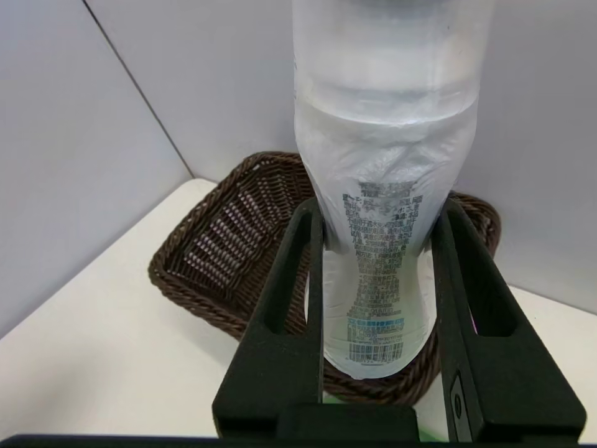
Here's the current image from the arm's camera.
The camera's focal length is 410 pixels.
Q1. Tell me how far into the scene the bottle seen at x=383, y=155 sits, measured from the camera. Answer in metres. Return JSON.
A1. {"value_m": 0.096}

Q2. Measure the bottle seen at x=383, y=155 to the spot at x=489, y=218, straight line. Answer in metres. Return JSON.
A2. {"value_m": 0.260}

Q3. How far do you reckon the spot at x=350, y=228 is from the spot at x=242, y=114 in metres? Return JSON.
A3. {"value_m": 0.400}

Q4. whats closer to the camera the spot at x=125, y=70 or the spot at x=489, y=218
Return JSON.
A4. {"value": "spot at x=489, y=218"}

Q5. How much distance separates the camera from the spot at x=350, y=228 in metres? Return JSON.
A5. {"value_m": 0.112}

